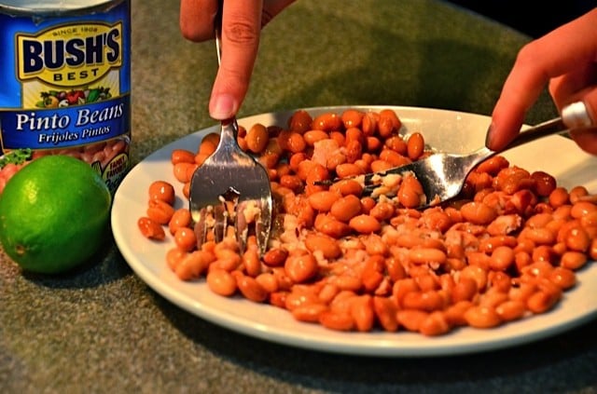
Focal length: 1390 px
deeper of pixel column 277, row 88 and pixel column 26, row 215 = Pixel column 277, row 88
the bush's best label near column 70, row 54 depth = 0.750 m
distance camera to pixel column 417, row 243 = 0.739 m
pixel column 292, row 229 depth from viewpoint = 0.767 m
